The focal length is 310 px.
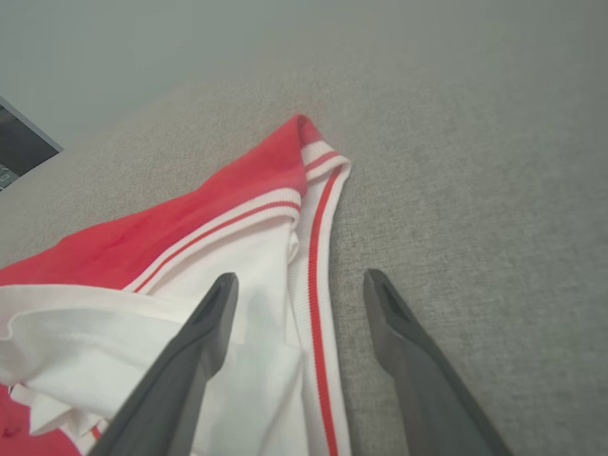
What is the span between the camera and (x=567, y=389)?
0.257ft

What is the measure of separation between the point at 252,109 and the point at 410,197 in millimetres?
134

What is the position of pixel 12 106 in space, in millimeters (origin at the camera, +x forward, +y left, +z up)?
(625, 621, 258)

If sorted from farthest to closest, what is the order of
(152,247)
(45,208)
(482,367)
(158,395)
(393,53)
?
(45,208), (393,53), (152,247), (482,367), (158,395)

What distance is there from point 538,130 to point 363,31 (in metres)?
0.148

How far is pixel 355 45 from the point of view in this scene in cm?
20.7

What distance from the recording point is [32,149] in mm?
998

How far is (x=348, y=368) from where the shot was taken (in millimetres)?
99

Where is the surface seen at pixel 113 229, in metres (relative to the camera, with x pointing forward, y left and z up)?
(0.178, 0.111, -0.001)

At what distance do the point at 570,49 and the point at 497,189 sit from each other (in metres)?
0.082

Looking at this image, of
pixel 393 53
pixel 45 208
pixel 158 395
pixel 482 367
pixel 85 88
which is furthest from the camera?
pixel 85 88

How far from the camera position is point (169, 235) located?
0.147 meters

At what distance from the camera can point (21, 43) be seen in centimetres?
52.8

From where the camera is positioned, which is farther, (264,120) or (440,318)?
(264,120)

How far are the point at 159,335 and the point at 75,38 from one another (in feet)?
2.206

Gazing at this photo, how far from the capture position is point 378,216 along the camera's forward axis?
12.4 cm

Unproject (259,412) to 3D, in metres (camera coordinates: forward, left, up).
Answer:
(0.093, 0.013, -0.056)

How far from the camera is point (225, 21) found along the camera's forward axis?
1.741ft

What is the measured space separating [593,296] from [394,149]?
8.6 cm

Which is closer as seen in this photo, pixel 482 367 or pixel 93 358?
pixel 482 367

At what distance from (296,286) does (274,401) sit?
0.037m

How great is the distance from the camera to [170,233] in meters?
0.147

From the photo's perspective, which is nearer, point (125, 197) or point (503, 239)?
point (503, 239)
